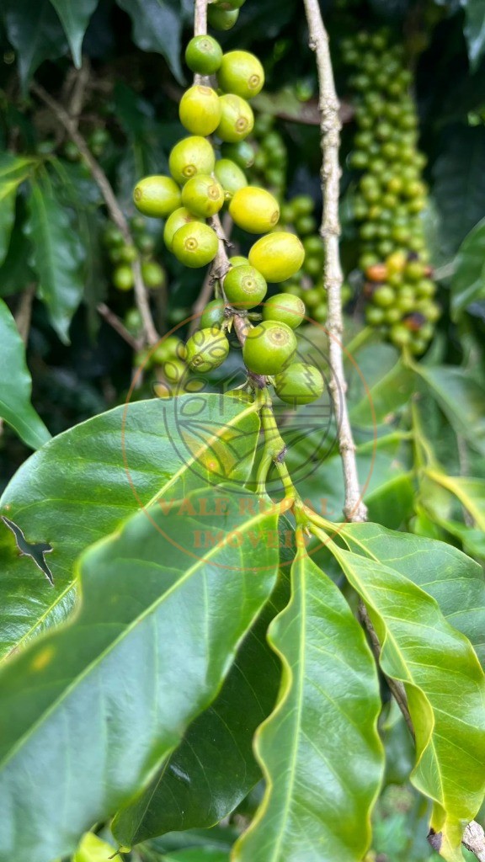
For the glossy green leaf at pixel (217, 736) versus the brown twig at pixel (109, 204), closer to the camera is the glossy green leaf.
Measured across, the brown twig at pixel (109, 204) comes to 5 millimeters.
The width across the yellow-green coffee cherry at pixel (269, 348) works out to 13 millimeters.
The segment joining the green coffee cherry at pixel (277, 256) and the glossy green leaf at pixel (217, 736) has a length of 132 millimeters.
The width across the green coffee cherry at pixel (277, 256) works out to 14 millimeters.
The true width of the dense berry cluster at pixel (247, 210) is 34 millimeters.
